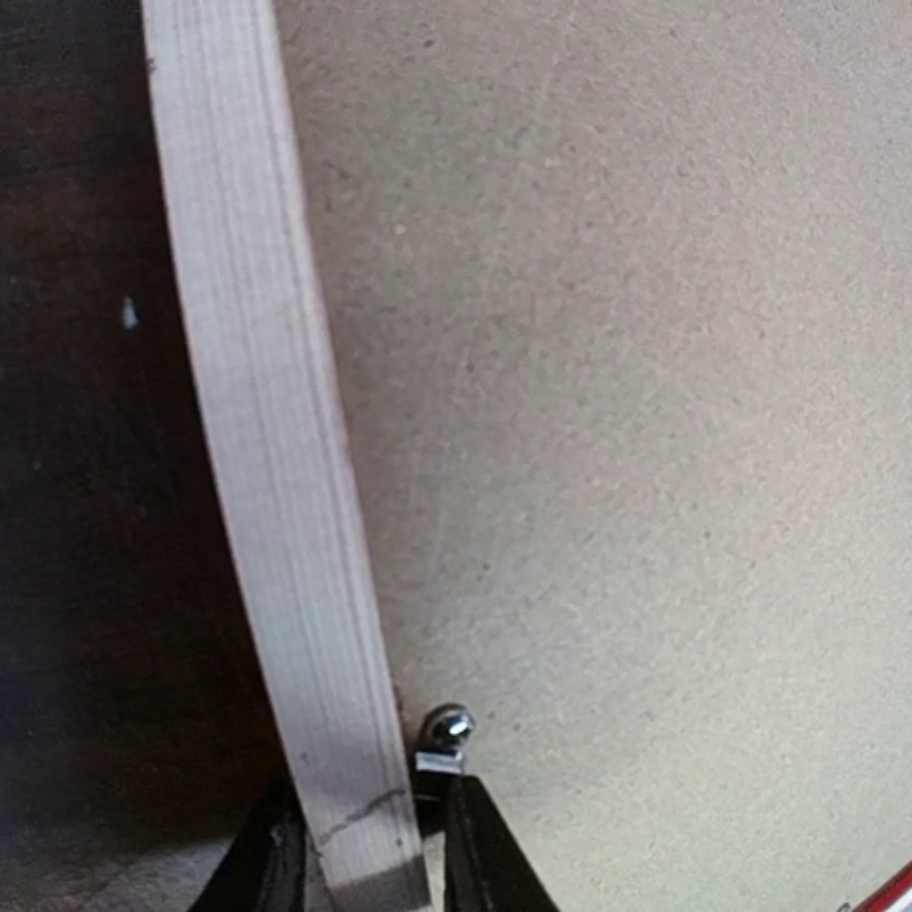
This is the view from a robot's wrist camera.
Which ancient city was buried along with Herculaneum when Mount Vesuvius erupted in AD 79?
Pompeii
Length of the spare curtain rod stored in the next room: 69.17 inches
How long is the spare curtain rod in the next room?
69.17 inches
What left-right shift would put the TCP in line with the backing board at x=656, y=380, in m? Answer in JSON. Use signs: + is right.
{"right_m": 0.041}
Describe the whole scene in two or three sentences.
A long, light strip of wood runs from the top left down to the bottom, between a dark surface on the left and a speckled tan board on the right. Two dark gripper jaws reach in from the bottom edge on either side of the strip, near a small shiny metal piece. A bit of something red shows in the bottom right corner.
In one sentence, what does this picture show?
It shows a pale wooden strip running along the edge of a tan board, with dark gripper jaws and a small shiny metal piece near the bottom.
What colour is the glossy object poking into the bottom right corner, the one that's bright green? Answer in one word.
Red
